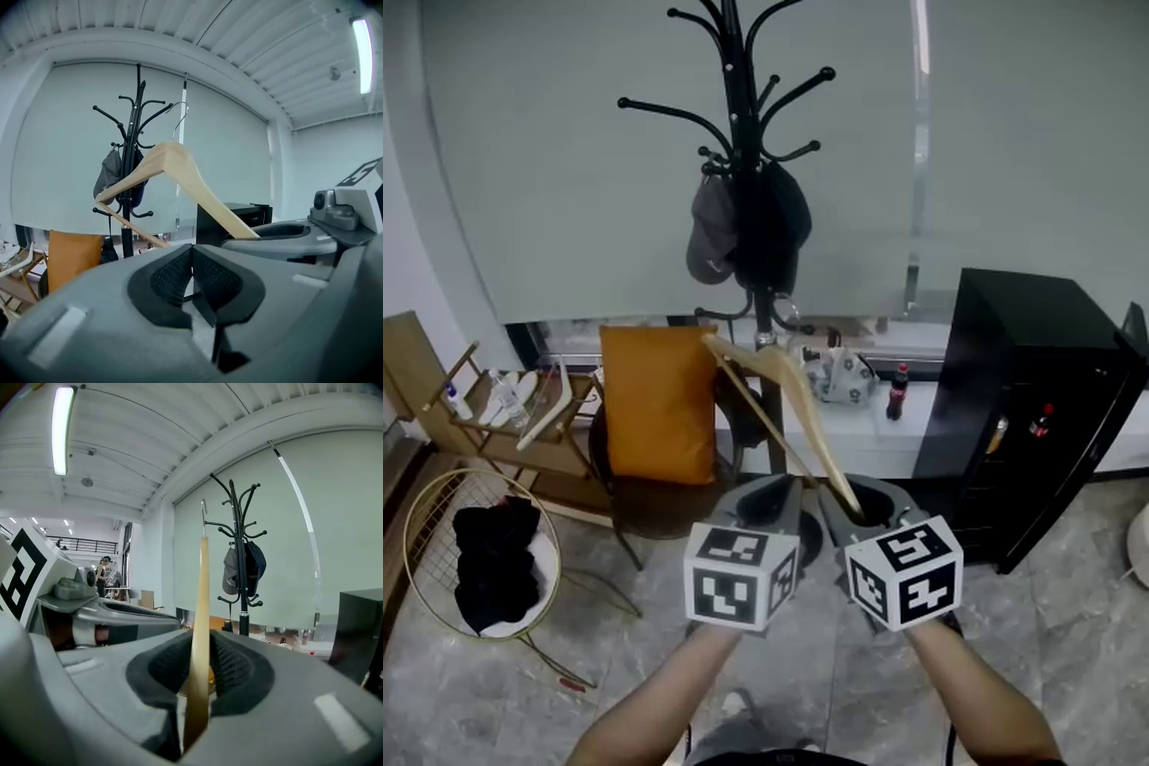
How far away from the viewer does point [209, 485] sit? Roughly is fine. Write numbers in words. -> One hundred twenty-nine centimetres
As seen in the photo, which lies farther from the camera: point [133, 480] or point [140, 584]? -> Point [140, 584]
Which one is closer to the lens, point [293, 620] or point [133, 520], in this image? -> Point [293, 620]
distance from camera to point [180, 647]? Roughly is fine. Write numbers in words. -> Eight centimetres
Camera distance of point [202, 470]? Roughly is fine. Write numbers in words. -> One hundred twenty-two centimetres
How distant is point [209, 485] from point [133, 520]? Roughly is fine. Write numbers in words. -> One hundred ninety-nine centimetres
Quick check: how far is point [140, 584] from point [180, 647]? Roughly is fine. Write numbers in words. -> Two hundred seventy-one centimetres
